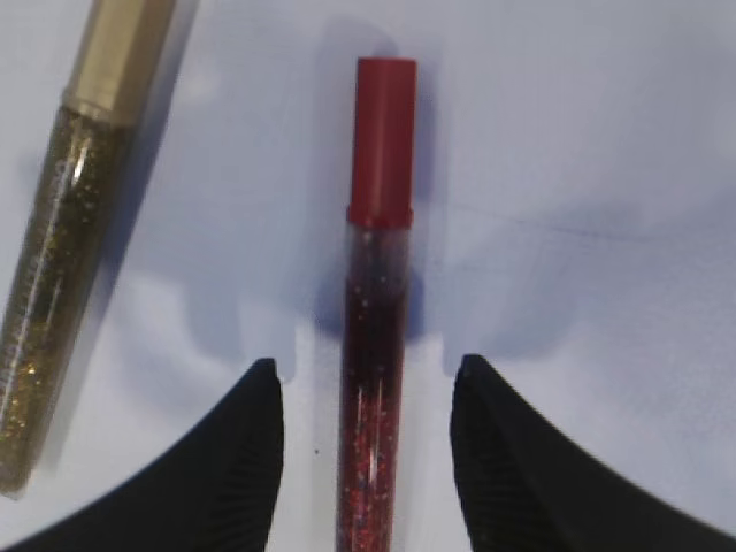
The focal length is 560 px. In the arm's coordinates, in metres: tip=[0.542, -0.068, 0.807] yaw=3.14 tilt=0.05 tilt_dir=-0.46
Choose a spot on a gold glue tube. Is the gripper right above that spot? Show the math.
Gold glue tube: at (63, 276)
Spot straight below the gripper: (365, 369)
Offset right in the image ≈ -0.062 m
Offset up in the image ≈ 0.020 m
Image right, in the arm's axes = (cos(yaw), sin(yaw)) = (cos(3.14), sin(3.14)) = (-1.000, 0.002)
Image up, in the arm's axes = (-sin(yaw), cos(yaw)) = (-0.002, -1.000)
Move = offset right × image right + offset up × image up = -0.062 × (-1.000, 0.002) + 0.020 × (-0.002, -1.000) = (0.062, -0.020) m
Target = tip + move = (0.542, -0.068) + (0.062, -0.020) = (0.604, -0.088) m
Length of the move = √(0.062² + (-0.020)²) = 0.065 m
Lined up (within 0.02 m)? 0.065 ≥ 0.02, so no
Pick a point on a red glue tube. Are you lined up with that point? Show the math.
Red glue tube: at (374, 380)
Spot straight below the gripper: (365, 369)
Offset right in the image ≈ 0.002 m
Offset up in the image ≈ -0.002 m
Image right, in the arm's axes = (cos(yaw), sin(yaw)) = (cos(3.14), sin(3.14)) = (-1.000, 0.002)
Image up, in the arm's axes = (-sin(yaw), cos(yaw)) = (-0.002, -1.000)
Move = offset right × image right + offset up × image up = 0.002 × (-1.000, 0.002) + (-0.002) × (-0.002, -1.000) = (-0.002, 0.002) m
Target = tip + move = (0.542, -0.068) + (-0.002, 0.002) = (0.540, -0.066) m
Length of the move = √((-0.002)² + 0.002²) = 0.003 m
Lined up (within 0.02 m)? 0.003 < 0.02, so yes
